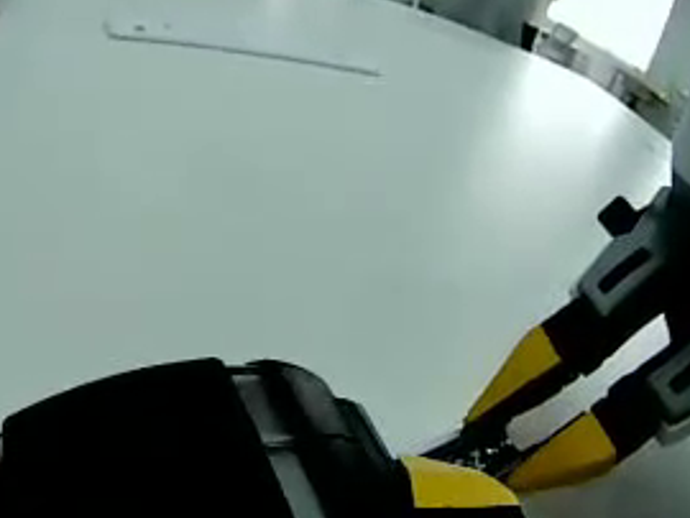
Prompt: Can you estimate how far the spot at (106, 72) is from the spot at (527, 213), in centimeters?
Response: 30.8

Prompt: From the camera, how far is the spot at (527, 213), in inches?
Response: 15.0

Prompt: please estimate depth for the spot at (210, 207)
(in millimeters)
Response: 245

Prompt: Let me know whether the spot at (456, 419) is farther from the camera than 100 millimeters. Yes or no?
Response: yes

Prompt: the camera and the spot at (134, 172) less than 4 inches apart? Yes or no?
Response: no

